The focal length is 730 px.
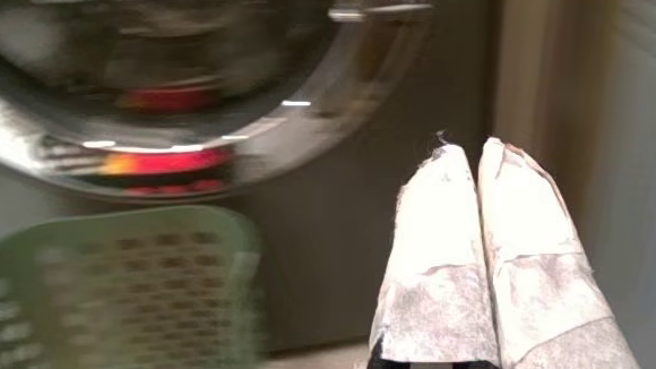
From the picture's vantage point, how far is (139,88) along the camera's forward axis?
2.411 feet

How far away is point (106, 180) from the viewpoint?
0.783 m

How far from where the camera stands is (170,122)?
75.7 cm

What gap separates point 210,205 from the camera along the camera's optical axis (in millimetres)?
810

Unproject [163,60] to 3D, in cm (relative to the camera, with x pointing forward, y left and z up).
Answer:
(72.1, 15.4, 11.8)

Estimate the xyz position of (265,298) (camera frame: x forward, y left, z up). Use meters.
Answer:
(0.906, 0.074, -0.138)

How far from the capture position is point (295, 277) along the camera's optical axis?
2.926 ft

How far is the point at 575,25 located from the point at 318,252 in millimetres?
387

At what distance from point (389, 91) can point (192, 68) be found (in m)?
0.194

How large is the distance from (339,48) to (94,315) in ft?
1.311

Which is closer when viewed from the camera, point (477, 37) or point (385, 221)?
point (477, 37)

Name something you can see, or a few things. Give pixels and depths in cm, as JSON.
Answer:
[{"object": "laundry basket", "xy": [140, 284], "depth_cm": 81.5}]

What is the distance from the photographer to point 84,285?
2.653 ft

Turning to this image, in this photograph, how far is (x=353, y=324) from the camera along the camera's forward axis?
0.956 m

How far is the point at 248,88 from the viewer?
743 millimetres

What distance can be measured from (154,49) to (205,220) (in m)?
0.178
